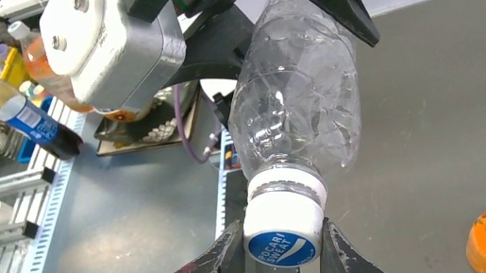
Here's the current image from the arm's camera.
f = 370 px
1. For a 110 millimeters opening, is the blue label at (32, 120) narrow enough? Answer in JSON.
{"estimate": true}
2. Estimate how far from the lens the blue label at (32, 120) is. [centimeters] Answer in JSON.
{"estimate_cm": 66.5}
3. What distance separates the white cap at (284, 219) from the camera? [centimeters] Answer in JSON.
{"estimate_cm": 12.7}
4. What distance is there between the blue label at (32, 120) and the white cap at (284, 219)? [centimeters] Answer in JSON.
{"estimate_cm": 72.5}
